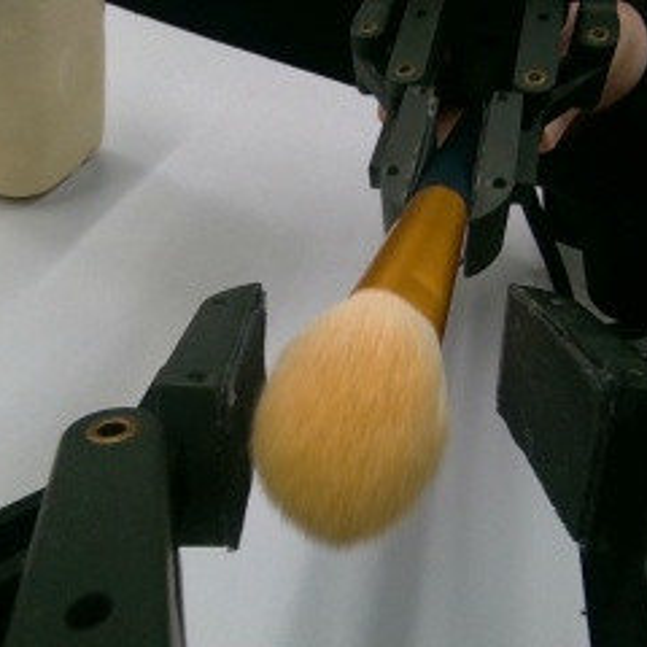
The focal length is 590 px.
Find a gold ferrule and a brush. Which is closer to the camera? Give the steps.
Gold ferrule: at (411, 270), depth ~ 9.0 cm
Brush: at (351, 411), depth ~ 6.4 cm
Compare the depths: 6.4 < 9.0
Answer: brush
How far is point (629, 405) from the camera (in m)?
0.073
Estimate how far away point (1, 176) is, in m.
0.283
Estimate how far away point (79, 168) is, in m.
0.330
